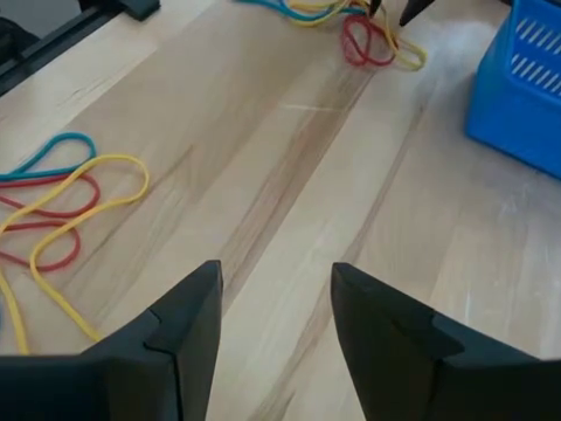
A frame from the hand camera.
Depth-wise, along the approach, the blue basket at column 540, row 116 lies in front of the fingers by 15 centimeters.
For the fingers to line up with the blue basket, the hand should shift 18 centimeters right.
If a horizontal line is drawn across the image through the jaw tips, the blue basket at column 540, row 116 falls above it.
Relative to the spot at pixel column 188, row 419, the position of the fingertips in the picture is higher.
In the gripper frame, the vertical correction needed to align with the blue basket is 3 centimeters up.
